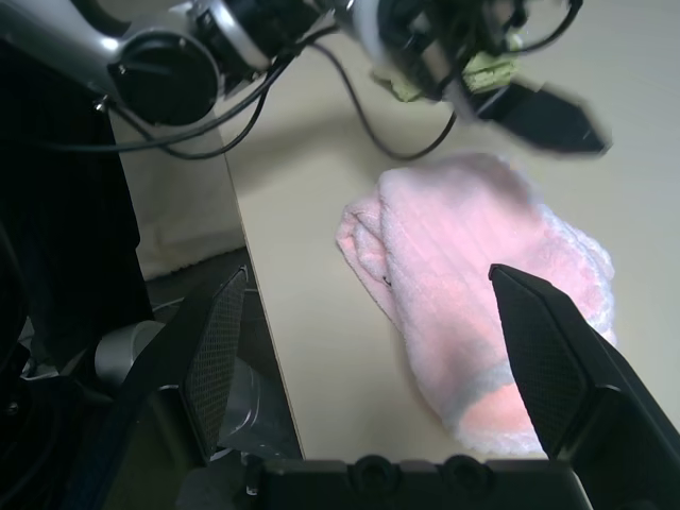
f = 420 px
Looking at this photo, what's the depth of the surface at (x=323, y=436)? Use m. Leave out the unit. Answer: 0.222
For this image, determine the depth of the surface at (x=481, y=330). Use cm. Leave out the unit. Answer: 24.3
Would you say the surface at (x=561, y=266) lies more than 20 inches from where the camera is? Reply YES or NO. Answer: NO.
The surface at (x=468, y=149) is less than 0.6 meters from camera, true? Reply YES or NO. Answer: YES.
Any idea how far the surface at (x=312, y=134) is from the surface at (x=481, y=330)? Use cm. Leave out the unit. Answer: 28.0
